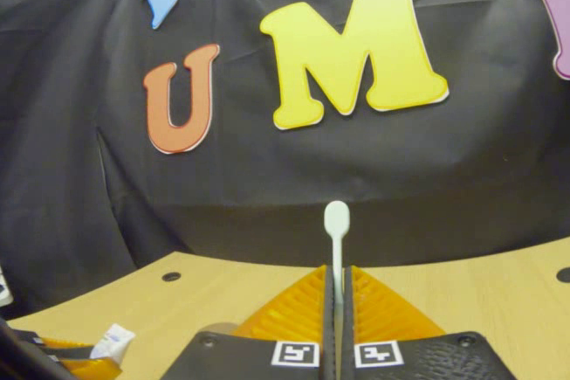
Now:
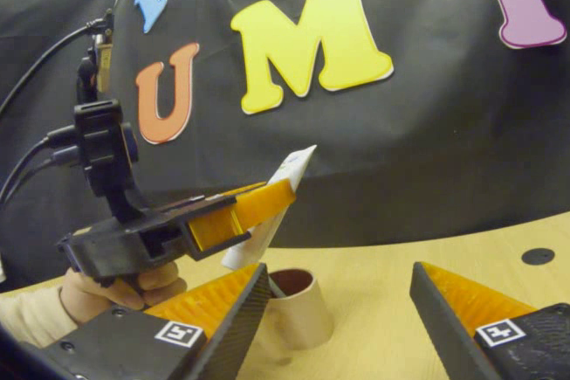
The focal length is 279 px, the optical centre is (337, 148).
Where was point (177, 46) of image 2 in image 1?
[193, 47]
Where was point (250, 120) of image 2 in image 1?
[284, 135]
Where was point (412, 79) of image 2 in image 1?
[468, 104]
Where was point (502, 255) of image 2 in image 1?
[538, 274]
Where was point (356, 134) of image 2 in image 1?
[407, 158]
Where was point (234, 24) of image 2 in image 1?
[264, 26]
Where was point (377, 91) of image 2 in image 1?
[430, 115]
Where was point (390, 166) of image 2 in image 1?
[440, 191]
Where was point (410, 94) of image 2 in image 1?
[466, 121]
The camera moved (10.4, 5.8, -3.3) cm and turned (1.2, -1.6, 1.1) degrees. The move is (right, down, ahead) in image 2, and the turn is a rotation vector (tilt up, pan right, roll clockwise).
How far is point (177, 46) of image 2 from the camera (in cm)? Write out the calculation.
Match in image 1: (193, 47)
Lens distortion: too large to triangulate
Estimated depth ≈ 69.8 cm
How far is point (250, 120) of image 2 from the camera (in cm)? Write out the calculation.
Match in image 1: (284, 135)
Lens distortion: too large to triangulate
Estimated depth ≈ 61.1 cm
